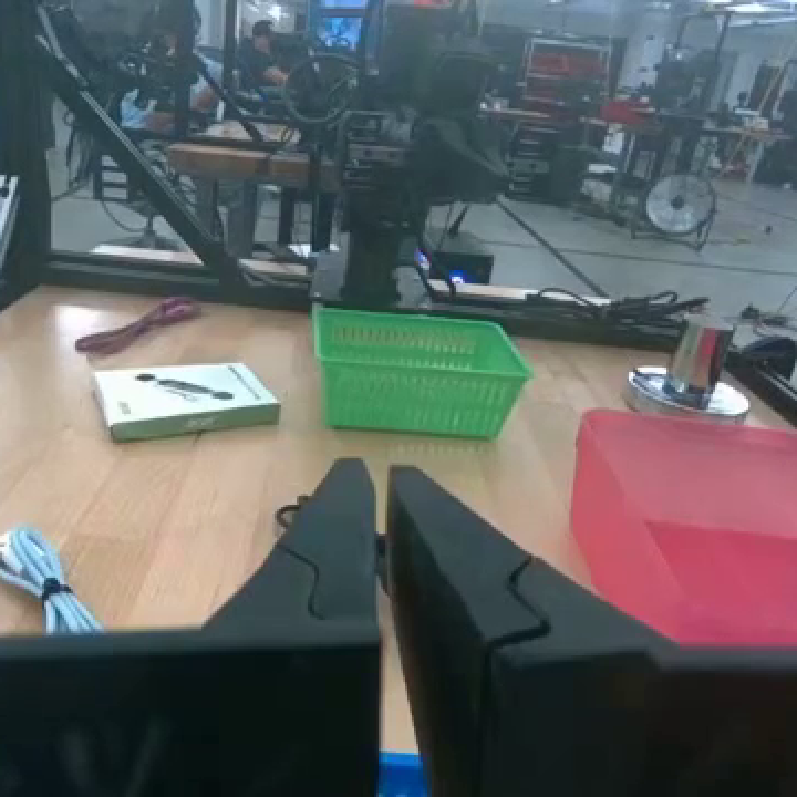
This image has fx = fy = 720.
Prompt: Tell me if the pink bin at pixel <771, 539> is further right than the fingers.
Response: Yes

Prompt: How much more forward travel do the fingers need to be level with the pink bin at pixel <771, 539>? Measure in m. Round it. Leave out the unit.
Response: 0.28

